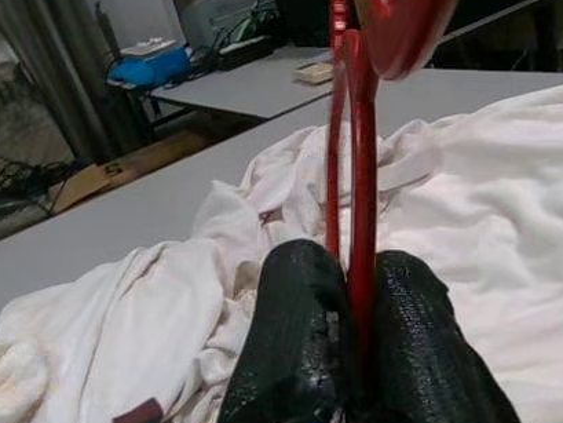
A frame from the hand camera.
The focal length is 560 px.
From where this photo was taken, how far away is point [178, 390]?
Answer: roughly 26.9 cm
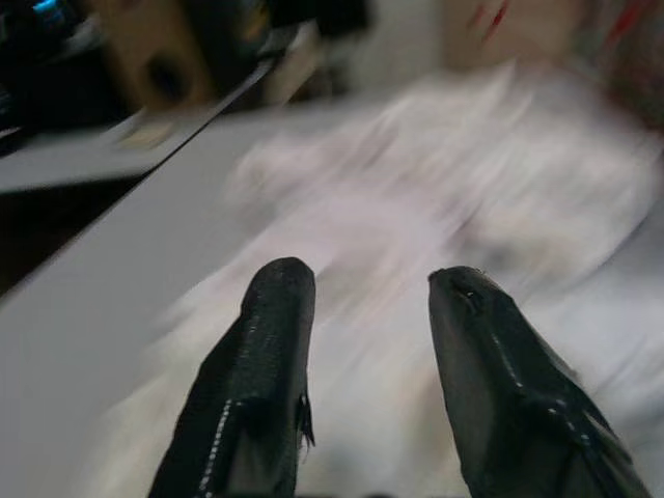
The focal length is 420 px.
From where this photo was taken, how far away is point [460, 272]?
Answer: roughly 9.0 cm
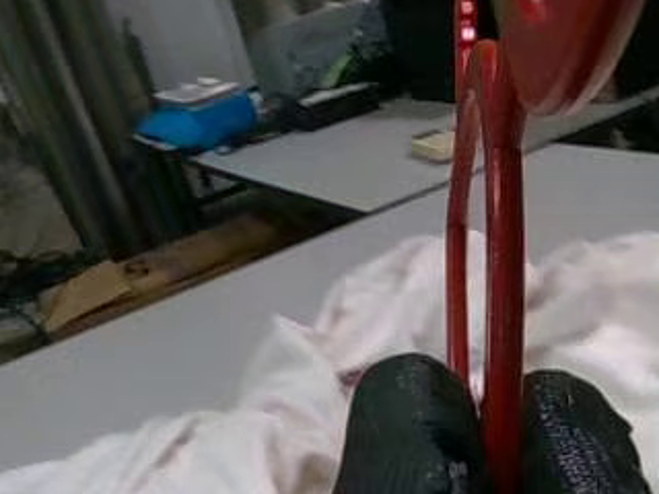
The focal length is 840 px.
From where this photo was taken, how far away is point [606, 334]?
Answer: roughly 38.6 cm
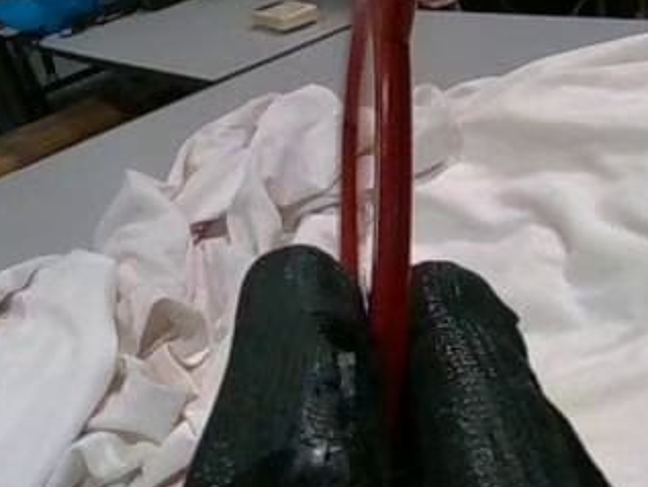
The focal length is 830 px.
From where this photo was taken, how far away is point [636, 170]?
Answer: roughly 33.6 cm
